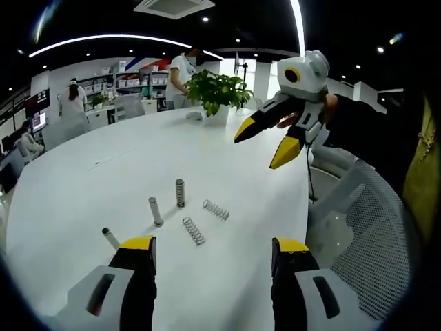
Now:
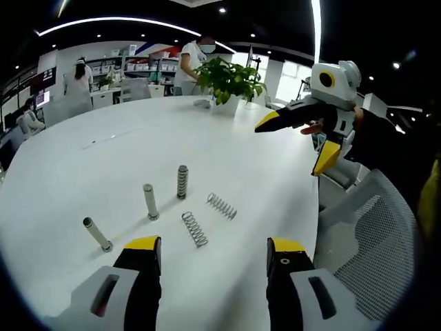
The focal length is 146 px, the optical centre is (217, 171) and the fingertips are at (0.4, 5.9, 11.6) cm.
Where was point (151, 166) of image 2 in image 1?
[152, 181]
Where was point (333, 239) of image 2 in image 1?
[324, 231]
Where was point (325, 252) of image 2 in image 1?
[317, 243]
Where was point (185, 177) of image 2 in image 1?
[182, 188]
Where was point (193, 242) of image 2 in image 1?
[193, 242]
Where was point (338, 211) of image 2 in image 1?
[326, 203]
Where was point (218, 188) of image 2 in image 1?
[211, 195]
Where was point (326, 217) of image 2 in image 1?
[315, 210]
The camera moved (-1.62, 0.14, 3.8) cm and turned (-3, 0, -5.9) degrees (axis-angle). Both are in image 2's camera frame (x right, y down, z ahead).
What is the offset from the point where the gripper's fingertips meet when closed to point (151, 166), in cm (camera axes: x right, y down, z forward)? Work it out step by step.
Match in image 1: (152, 181)
Lens distortion: small
Corrected for the turn = (152, 181) rotated by (3, 0, 5.9) degrees = (152, 167)
Shift in x = 152 − 151 = 1 px, too small to triangulate
Depth by eye ≈ 28.5 cm
Right of the camera ≈ -13.9 cm
Down from the camera ≈ -1.1 cm
From the fingertips = (right, down, depth) − fingertips = (-13.9, -1.1, 28.5) − (0.4, 5.9, 11.6) = (-14.3, -7.0, 16.9) cm
Between the fingers? no
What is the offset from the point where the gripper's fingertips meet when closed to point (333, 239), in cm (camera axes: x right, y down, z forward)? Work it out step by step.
Match in image 1: (324, 231)
Lens distortion: too large to triangulate
Depth by eye ≈ 18.4 cm
Right of the camera ≈ 21.5 cm
Down from the camera ≈ 12.6 cm
From the fingertips = (right, down, depth) − fingertips = (21.5, 12.6, 18.4) − (0.4, 5.9, 11.6) = (21.1, 6.7, 6.8) cm
Between the fingers? no
